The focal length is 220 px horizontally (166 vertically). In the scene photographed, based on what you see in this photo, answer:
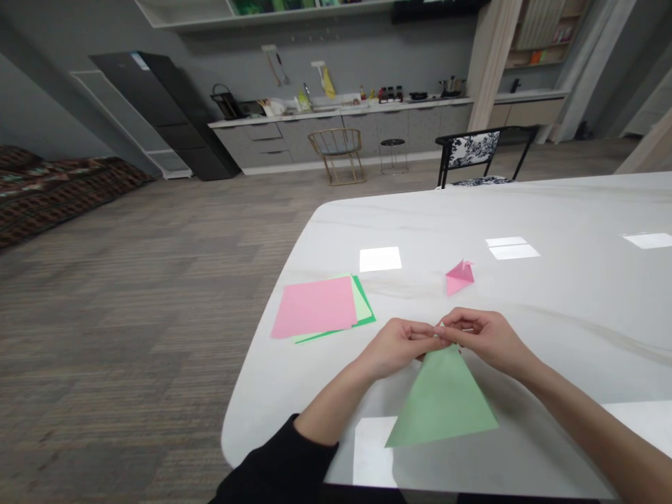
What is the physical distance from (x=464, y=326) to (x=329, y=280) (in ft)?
0.99

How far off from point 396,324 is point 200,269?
1914 millimetres

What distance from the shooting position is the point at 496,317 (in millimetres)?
238

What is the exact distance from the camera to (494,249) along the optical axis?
2.56 meters

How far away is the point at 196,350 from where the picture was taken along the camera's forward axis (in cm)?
129.3

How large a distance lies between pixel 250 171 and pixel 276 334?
3905 mm

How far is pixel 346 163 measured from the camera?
2.62m

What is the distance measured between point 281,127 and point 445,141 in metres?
2.70

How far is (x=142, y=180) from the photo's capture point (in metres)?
4.14

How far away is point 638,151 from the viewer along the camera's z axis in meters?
1.41

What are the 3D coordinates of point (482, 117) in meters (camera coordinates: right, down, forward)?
(1.699, -2.094, 2.309)

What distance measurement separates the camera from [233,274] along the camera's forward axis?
1.77 m

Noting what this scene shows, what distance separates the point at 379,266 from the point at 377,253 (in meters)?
0.05

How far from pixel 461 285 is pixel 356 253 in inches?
10.42

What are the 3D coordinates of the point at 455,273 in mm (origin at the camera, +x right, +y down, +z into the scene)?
(244, 58, 409)

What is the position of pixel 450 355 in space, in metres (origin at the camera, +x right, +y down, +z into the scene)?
(0.144, 0.173, 0.252)

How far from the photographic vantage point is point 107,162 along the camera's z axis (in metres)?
4.14

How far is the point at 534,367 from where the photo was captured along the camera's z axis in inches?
7.60
